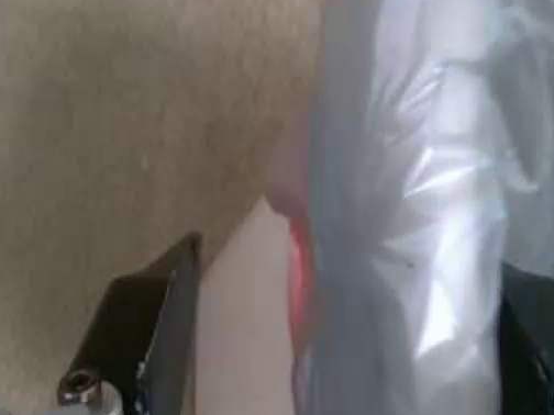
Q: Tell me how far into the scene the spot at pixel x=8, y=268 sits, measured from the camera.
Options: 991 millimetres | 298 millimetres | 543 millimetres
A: 298 millimetres
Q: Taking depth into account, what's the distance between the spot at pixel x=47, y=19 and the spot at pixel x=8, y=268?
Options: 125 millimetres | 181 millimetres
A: 125 millimetres
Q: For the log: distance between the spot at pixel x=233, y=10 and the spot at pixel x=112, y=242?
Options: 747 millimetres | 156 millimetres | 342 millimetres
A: 156 millimetres
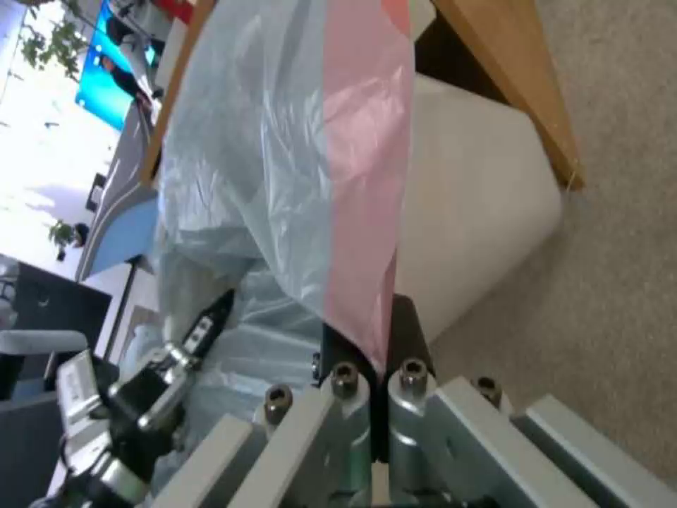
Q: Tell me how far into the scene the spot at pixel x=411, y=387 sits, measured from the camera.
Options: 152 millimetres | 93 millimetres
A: 93 millimetres
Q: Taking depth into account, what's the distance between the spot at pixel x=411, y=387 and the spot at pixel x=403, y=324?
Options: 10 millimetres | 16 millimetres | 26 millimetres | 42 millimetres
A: 26 millimetres
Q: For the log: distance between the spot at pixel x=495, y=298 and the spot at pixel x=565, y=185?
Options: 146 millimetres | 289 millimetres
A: 146 millimetres
